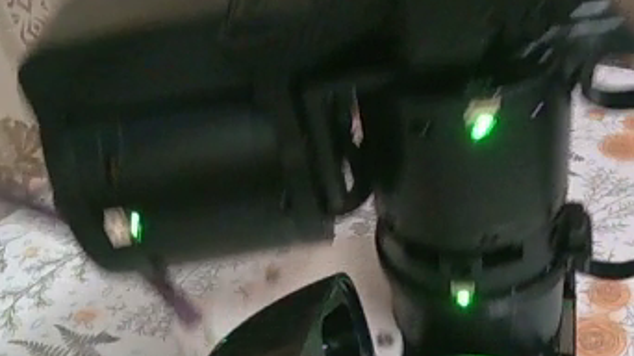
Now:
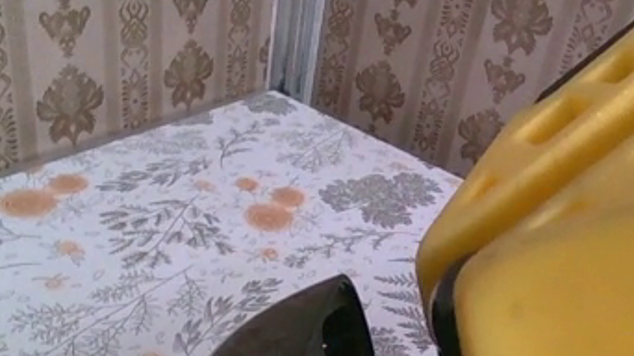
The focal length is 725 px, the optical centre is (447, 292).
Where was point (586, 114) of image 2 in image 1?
moved
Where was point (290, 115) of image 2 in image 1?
hidden
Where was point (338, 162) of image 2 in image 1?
hidden
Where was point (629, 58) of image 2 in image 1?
moved
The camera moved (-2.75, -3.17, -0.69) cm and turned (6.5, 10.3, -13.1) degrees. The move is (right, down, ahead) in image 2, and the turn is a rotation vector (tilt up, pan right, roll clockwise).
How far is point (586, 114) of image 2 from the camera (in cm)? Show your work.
In image 1: it moved, so can't triangulate
Depth by eye ≈ 8.9 cm
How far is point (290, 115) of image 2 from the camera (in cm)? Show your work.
In image 1: hidden, so can't triangulate
Depth by eye ≈ 77.9 cm
